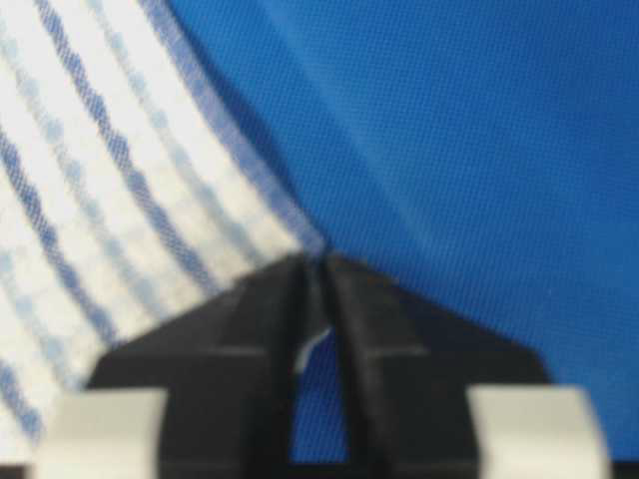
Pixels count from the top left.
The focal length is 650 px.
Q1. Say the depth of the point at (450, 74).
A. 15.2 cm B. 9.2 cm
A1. A

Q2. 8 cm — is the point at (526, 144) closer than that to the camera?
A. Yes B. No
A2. B

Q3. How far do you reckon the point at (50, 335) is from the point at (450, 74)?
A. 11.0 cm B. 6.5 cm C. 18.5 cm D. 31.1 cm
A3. A

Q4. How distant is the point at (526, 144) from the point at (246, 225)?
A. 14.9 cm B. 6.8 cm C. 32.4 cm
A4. B

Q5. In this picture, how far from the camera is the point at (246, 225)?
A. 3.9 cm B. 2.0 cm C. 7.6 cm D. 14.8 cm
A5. D

